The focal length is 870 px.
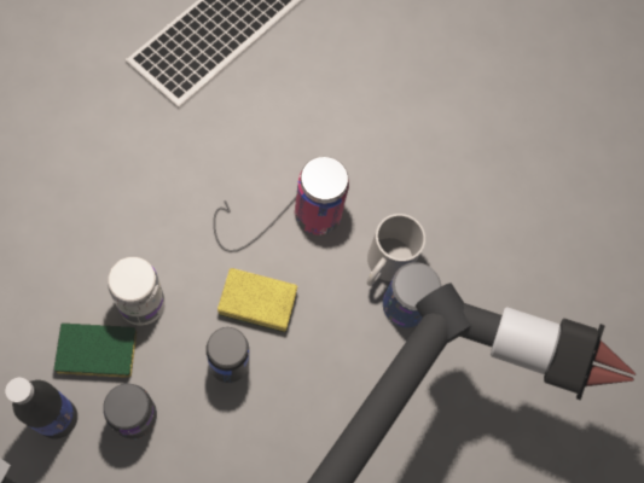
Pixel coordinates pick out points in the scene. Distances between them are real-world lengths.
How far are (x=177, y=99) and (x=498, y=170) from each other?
560 mm

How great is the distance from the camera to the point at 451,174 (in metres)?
1.468

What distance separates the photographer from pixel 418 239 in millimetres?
1346

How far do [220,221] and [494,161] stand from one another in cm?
47.9

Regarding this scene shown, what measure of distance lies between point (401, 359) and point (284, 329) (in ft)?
0.930

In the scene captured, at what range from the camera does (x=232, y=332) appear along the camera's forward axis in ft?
4.034

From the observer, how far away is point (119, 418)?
1197mm

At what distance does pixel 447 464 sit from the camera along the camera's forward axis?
4.277ft

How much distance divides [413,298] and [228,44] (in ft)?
1.870

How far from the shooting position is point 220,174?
1.436m

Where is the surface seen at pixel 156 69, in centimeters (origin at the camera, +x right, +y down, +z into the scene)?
(-28.3, -29.5, 147.5)

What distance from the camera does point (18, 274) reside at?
1352 mm

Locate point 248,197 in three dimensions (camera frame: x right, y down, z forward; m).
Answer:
(-0.121, -0.073, 1.425)

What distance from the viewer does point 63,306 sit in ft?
4.398

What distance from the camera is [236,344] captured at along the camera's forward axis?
122.4 centimetres

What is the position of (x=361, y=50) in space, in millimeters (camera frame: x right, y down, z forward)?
(71, -342, 1539)
